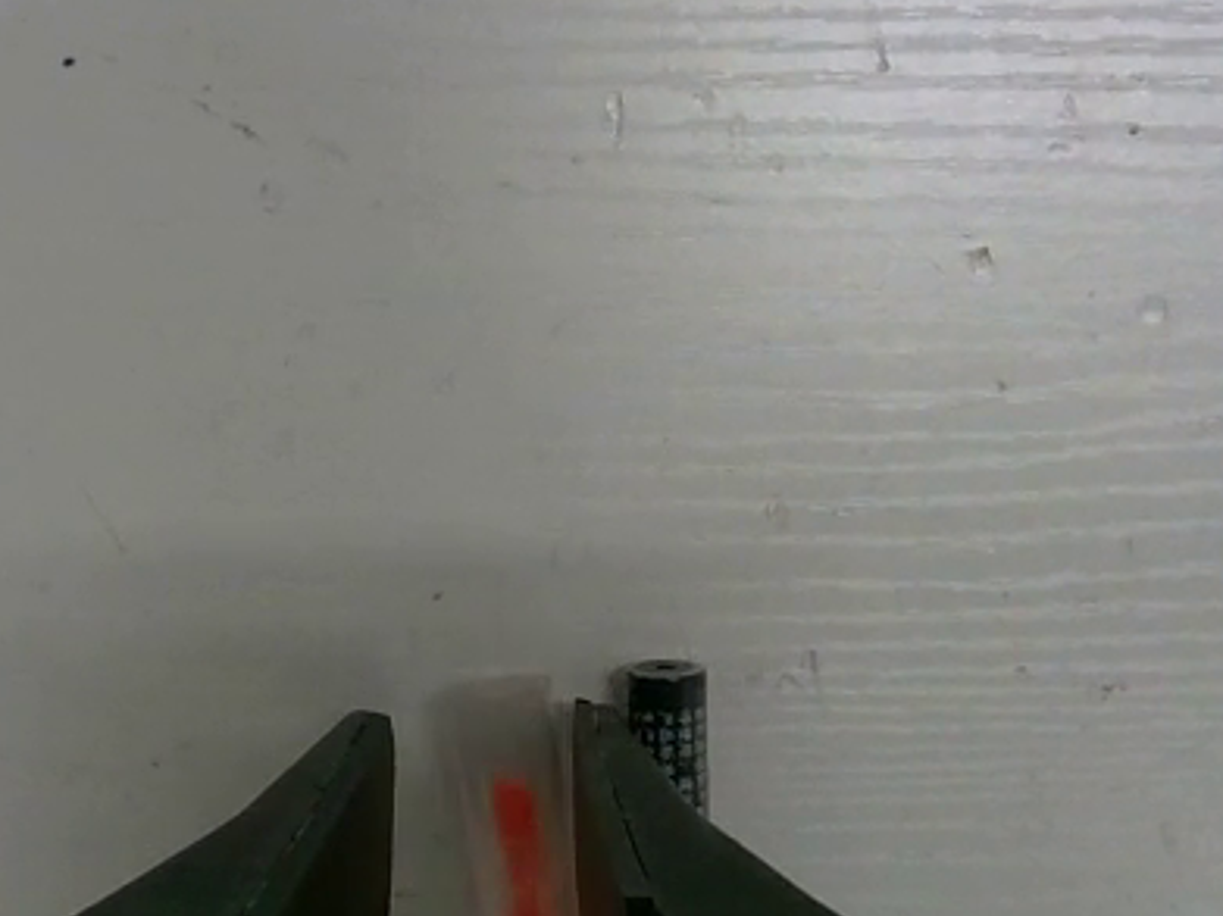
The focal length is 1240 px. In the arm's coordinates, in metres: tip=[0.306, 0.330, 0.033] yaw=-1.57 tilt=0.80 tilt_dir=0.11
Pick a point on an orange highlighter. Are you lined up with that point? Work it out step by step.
Orange highlighter: pixel (495, 723)
Going straight down, the gripper lands at: (488, 726)
Gap right in the image ≈ 0.000 m
Gap up in the image ≈ 0.000 m
Image right, in the arm's axes = (cos(yaw), sin(yaw)) = (cos(-1.57), sin(-1.57)) = (0.001, -1.000)
Image up, in the arm's axes = (-sin(yaw), cos(yaw)) = (1.000, 0.001)
Move = gap right * image right + gap up * image up = 0.000 * (0.001, -1.000) + 0.000 * (1.000, 0.001) = (0.000, 0.000) m
Goal = tip + move = (0.306, 0.330) + (0.000, 0.000) = (0.306, 0.330) m
Distance to move = sqrt(0.000^2 + 0.000^2) = 0.000 m
Lined up (within 0.02 m)? 0.000 < 0.02, so yes
